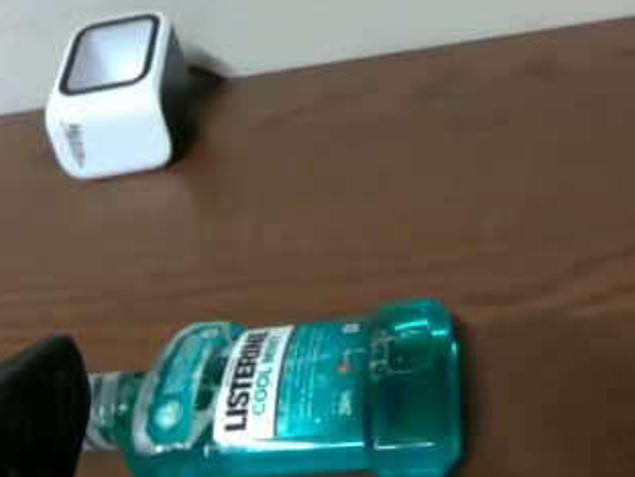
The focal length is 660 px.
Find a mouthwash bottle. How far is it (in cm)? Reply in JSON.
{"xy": [326, 396], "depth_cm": 25.1}
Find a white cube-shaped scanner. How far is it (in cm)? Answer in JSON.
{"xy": [119, 98], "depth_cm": 47.0}
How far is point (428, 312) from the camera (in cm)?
28.1
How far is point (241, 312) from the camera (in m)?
0.353
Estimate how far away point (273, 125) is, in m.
0.528
